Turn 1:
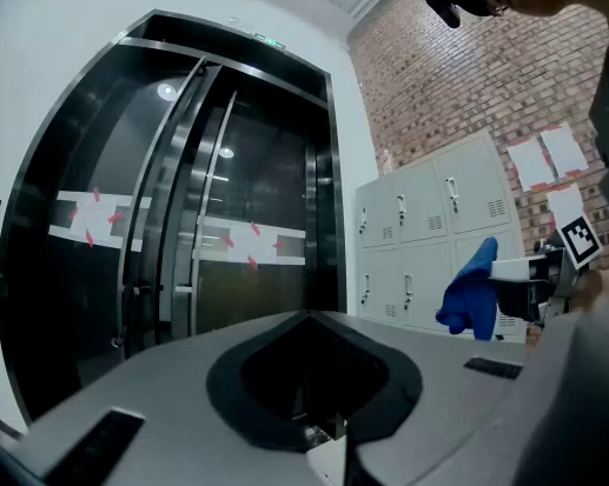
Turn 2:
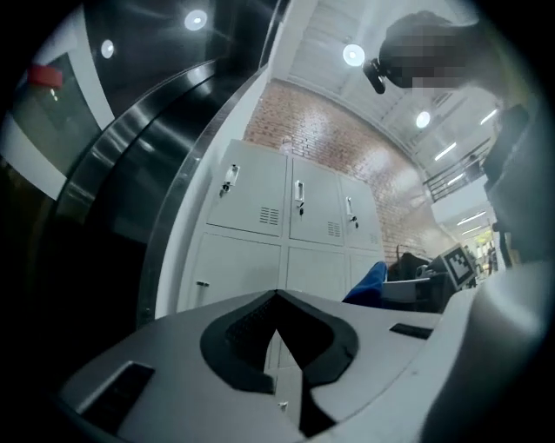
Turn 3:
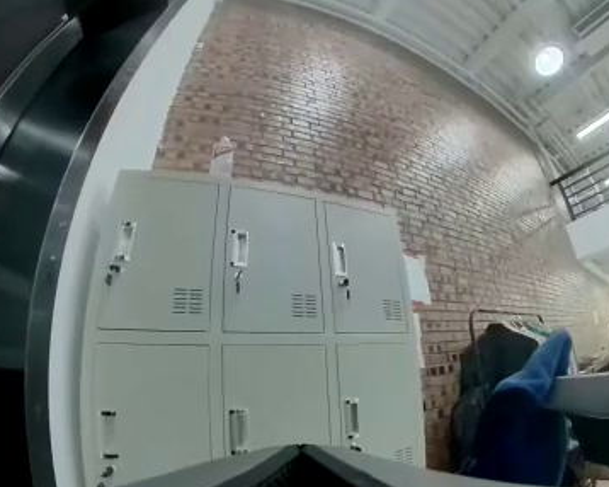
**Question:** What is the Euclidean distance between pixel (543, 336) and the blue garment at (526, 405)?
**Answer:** It's about 156 cm.

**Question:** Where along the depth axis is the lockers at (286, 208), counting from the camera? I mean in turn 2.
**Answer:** Approximately 50 cm.

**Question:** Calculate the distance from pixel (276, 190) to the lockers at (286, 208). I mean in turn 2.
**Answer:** It's about 8 cm.

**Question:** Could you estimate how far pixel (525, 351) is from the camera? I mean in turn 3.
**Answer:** Close to 97 cm.

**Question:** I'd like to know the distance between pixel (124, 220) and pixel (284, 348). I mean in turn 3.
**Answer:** About 51 cm, straight-line.

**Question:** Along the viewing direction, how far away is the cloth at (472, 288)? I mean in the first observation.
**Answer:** The camera is 18 cm from the cloth at (472, 288).

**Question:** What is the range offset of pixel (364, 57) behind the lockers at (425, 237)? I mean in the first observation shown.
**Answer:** Depth difference is 78 cm.

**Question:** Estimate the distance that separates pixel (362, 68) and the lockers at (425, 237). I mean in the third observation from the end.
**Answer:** 240 cm

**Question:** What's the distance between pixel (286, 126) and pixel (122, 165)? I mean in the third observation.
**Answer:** Roughly 102 cm in a straight line.

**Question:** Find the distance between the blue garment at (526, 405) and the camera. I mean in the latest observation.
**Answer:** 12 cm or so.

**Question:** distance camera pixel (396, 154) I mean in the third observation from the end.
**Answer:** It's about 133 cm away.

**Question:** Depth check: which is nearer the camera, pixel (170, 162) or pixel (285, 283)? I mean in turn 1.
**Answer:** Pretty sure it's pixel (170, 162).

